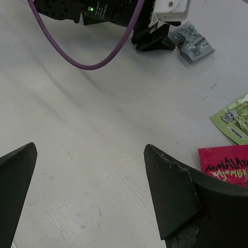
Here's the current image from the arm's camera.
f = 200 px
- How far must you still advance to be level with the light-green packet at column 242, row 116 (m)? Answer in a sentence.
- The forward distance from the fingertips along the gripper's axis to the light-green packet at column 242, row 116 is 0.166 metres.
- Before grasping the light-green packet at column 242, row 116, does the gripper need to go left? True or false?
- False.
